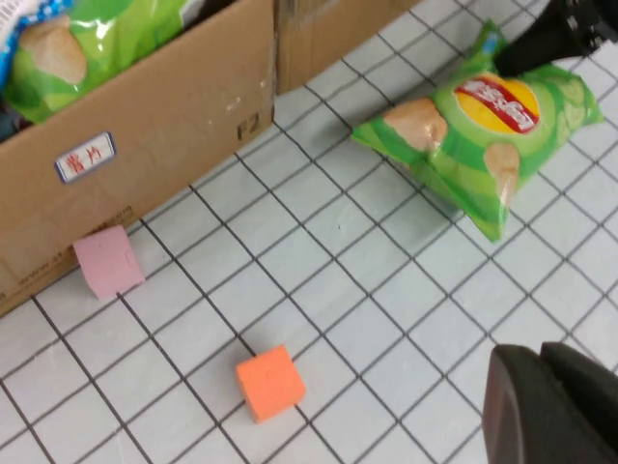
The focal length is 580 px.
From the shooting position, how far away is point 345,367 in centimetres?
42.5

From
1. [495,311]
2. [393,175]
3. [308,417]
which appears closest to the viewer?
[308,417]

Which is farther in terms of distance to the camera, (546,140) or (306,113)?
(306,113)

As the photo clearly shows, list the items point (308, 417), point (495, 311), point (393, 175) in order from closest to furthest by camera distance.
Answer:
point (308, 417), point (495, 311), point (393, 175)

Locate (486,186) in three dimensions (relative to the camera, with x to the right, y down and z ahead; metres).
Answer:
(0.133, -0.040, 0.432)

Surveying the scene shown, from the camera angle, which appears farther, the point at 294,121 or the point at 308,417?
the point at 294,121

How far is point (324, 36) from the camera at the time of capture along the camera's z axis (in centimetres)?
51.6

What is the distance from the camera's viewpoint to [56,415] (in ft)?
1.317

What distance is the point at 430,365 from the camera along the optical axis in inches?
16.88

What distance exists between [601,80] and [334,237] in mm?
310

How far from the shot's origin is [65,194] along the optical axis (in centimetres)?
37.3

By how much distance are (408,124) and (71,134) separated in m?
0.245

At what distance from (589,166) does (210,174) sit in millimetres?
330

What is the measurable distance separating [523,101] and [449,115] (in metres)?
0.059

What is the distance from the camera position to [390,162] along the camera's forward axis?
1.661 ft

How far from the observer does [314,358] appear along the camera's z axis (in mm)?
427

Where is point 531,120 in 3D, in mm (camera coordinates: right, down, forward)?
(172, -91, 448)

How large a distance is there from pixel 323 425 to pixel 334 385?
0.095 ft

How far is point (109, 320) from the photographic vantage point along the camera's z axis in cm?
43.3

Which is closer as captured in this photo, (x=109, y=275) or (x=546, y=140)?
(x=109, y=275)

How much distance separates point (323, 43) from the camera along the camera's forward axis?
0.523 meters

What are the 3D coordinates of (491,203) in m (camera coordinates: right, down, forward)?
(0.136, -0.027, 0.431)

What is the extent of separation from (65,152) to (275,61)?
0.685 feet
